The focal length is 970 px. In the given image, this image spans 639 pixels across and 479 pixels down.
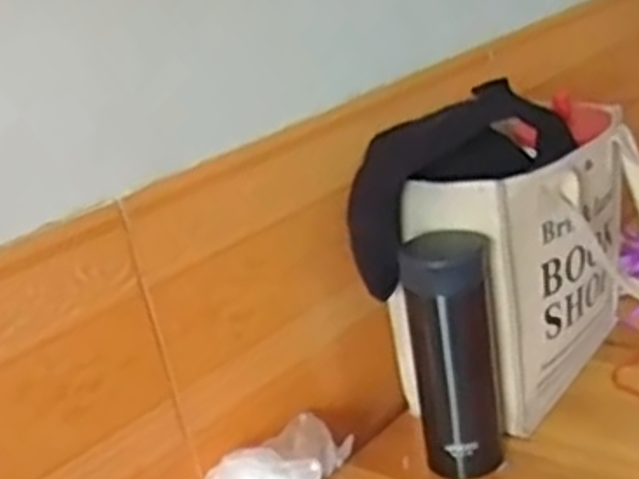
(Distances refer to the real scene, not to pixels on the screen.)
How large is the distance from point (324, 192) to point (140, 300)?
209 mm

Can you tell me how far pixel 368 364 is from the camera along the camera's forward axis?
34.59 inches

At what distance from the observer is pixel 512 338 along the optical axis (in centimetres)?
76.9

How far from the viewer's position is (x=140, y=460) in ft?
2.30

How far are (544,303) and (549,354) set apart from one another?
0.163 ft

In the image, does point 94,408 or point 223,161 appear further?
point 223,161

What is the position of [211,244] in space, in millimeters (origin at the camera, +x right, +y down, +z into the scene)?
(-77, 5, 732)

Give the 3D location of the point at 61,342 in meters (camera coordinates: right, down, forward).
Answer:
(-0.160, 0.066, 0.639)

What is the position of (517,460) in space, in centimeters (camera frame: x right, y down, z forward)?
(16.3, 18.2, 77.6)

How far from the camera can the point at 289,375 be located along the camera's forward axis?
2.948 ft

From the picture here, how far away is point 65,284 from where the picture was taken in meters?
0.64

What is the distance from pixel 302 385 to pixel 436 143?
0.26 m

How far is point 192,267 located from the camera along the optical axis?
72.9cm

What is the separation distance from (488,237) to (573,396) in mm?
206

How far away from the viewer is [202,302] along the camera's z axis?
29.02 inches

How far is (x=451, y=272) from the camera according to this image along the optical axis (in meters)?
0.71

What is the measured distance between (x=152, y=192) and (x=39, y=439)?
177mm

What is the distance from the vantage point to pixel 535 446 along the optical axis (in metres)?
0.79

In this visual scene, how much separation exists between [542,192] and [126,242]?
1.005ft

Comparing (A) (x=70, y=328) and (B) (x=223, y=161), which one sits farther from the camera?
(B) (x=223, y=161)
